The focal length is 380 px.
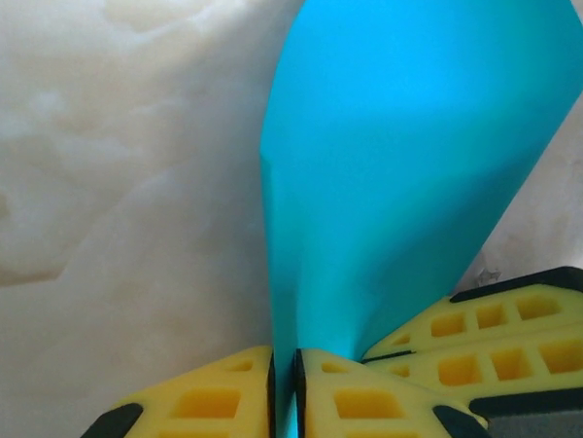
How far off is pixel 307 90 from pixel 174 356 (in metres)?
0.075

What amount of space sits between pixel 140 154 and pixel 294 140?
0.038 meters

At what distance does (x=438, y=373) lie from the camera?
10.1 centimetres

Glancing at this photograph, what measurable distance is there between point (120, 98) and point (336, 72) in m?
0.054

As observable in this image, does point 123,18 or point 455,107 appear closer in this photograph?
point 123,18

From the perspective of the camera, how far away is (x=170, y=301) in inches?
3.57

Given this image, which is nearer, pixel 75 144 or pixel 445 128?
pixel 75 144

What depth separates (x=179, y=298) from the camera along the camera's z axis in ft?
0.301

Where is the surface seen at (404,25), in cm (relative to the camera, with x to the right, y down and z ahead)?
(3.2, -5.4, 10.7)

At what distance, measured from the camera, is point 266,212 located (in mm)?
98

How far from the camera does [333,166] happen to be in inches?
4.07

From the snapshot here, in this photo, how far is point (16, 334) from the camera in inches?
3.03

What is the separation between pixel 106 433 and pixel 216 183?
56 mm

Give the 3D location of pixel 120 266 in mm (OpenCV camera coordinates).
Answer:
(-38, 11, 85)

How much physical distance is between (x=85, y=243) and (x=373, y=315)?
0.082 metres

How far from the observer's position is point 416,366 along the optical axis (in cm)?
10.3

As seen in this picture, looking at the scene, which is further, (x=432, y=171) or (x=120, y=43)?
(x=432, y=171)

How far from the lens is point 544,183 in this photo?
6.03 inches

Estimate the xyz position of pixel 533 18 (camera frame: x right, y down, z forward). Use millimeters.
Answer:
(78, -64, 124)

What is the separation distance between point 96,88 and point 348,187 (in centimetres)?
6.5

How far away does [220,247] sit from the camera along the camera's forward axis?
95 millimetres
